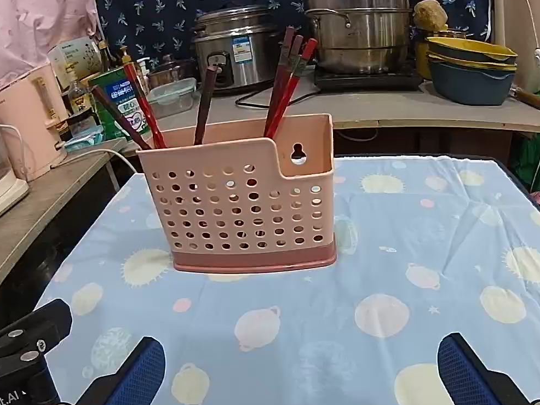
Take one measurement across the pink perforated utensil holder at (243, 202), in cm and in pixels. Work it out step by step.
Physical span ≈ 15.9 cm
Edges: (233, 121), (248, 272)
Span in pixels = √((248 − 233)² + (272 − 121)²) = 152 px
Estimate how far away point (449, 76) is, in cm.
66.7
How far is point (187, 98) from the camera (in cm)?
82.6
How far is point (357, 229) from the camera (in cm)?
39.8
